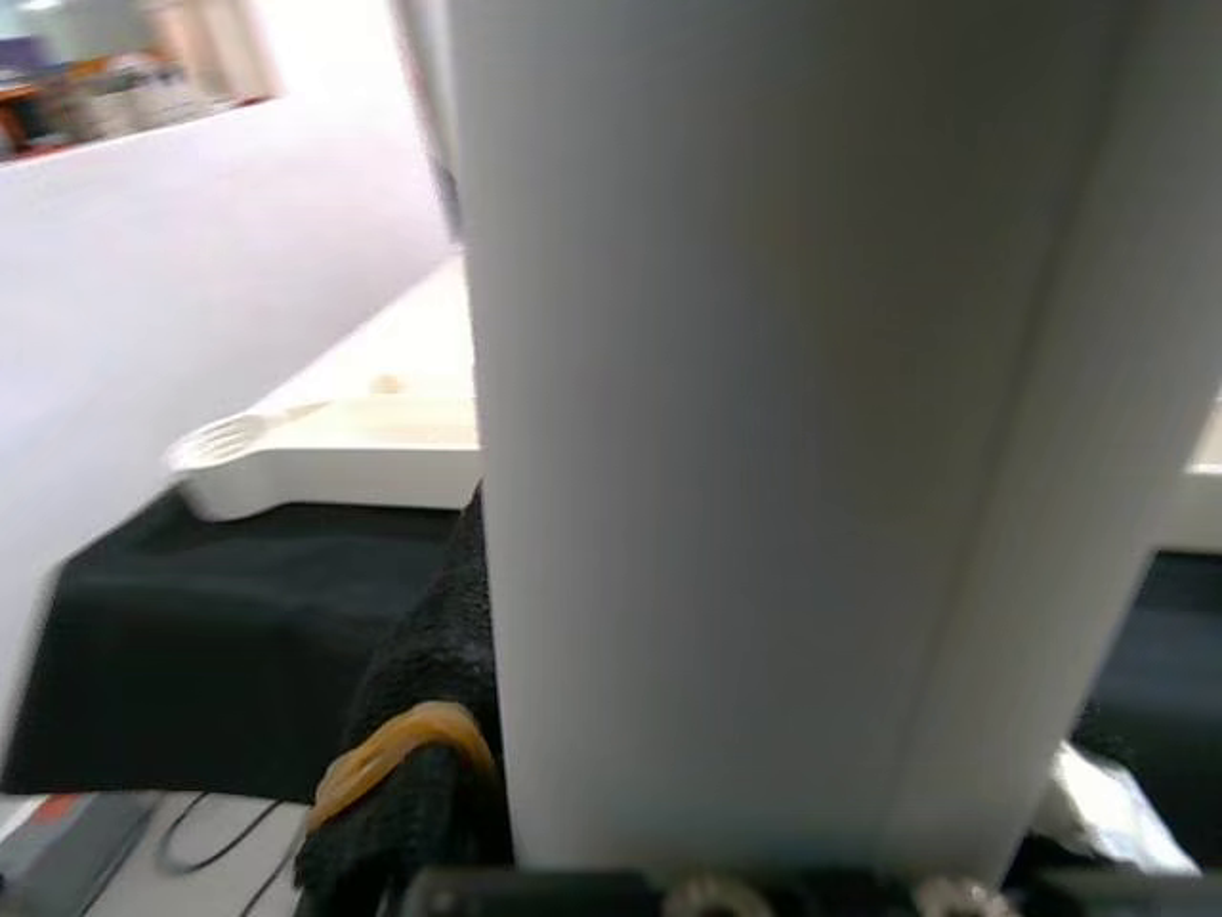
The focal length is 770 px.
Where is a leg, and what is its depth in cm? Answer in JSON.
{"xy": [802, 423], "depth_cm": 4.8}
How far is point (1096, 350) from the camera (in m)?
0.047
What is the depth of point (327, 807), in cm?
6.5
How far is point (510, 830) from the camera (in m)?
0.068
